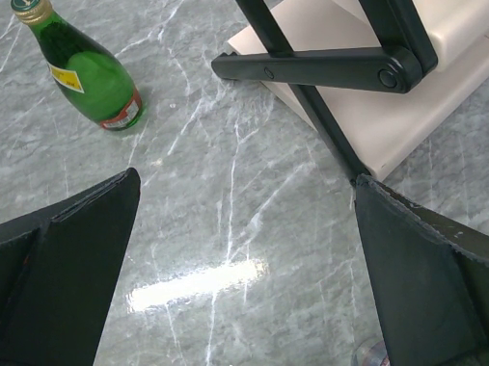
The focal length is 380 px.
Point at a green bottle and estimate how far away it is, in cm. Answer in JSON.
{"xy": [90, 76], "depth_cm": 37.3}
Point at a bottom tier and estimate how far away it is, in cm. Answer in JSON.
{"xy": [383, 125], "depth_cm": 40.5}
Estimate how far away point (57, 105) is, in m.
0.48
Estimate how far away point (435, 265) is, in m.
0.08
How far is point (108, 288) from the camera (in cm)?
12.2
